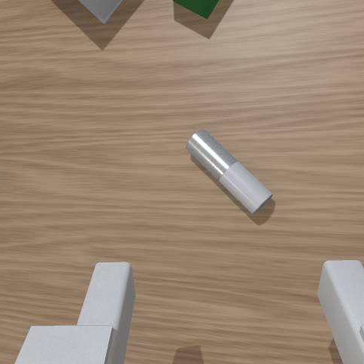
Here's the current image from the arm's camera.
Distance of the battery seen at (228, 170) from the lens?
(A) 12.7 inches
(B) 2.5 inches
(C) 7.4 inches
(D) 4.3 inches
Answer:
(C) 7.4 inches
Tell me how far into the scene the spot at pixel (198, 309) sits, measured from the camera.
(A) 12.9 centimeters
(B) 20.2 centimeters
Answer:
(B) 20.2 centimeters
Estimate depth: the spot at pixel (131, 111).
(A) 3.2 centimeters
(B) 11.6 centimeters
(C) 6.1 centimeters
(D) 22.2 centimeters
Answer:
(D) 22.2 centimeters
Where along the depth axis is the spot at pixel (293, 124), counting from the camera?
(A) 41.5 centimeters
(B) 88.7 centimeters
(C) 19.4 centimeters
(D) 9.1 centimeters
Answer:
(C) 19.4 centimeters
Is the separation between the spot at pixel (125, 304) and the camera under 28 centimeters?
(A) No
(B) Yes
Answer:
(B) Yes
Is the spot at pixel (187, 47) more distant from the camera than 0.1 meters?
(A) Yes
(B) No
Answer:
(A) Yes
